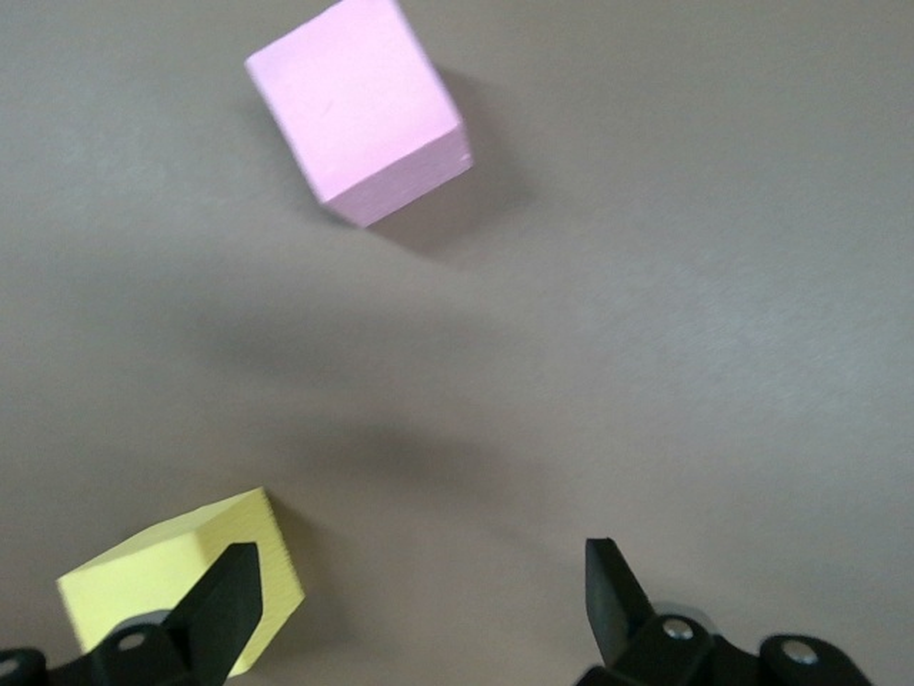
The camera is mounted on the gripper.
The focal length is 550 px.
The straight-line distance between the gripper tips and the skewed yellow block at (x=144, y=575) is 5.2 inches.
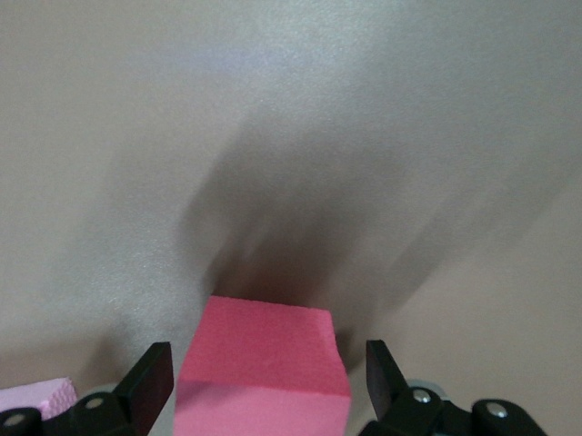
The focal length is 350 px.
The straight-line distance between the gripper tips and the pale pink block at (x=51, y=397) is 4.3 inches.
